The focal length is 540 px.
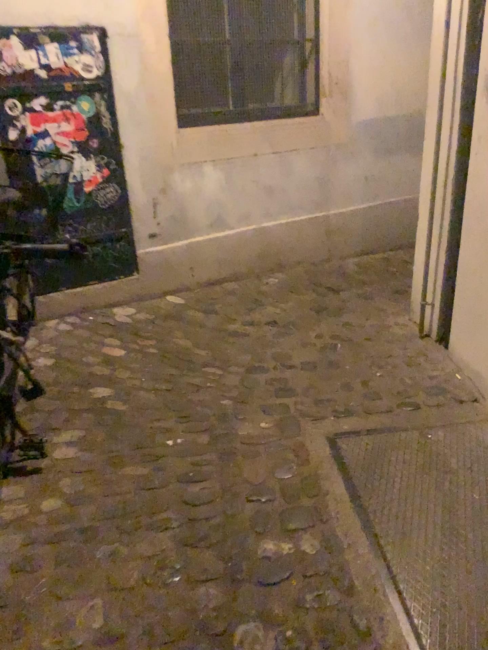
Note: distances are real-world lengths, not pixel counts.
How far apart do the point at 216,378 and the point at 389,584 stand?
1184mm

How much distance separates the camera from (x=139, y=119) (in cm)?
286

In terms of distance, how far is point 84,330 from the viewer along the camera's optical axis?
9.21 feet

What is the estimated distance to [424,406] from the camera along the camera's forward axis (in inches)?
82.1

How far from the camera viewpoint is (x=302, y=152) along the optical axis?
3.51 m

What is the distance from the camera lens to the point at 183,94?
3.04 m

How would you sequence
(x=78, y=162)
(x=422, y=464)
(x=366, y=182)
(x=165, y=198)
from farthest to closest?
1. (x=366, y=182)
2. (x=165, y=198)
3. (x=78, y=162)
4. (x=422, y=464)

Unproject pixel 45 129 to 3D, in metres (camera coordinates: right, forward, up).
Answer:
(-0.96, 2.61, 0.92)

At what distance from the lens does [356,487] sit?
173cm

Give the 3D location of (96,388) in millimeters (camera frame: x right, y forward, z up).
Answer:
(-633, 2316, -306)

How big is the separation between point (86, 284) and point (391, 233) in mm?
2411

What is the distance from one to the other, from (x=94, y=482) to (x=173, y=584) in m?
0.50

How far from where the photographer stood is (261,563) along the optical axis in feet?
4.94

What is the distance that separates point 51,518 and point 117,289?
5.33ft

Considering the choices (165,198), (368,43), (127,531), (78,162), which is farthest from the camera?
(368,43)

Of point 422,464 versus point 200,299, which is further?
point 200,299

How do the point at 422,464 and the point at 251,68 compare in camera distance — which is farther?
the point at 251,68

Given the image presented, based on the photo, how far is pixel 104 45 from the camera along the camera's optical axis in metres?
2.66

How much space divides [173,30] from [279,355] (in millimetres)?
1876

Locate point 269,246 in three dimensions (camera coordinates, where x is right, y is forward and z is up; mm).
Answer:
(176, 3566, 477)

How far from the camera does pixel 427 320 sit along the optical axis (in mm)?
2521

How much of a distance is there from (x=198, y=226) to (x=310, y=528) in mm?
2085

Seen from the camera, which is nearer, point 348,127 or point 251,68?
point 251,68
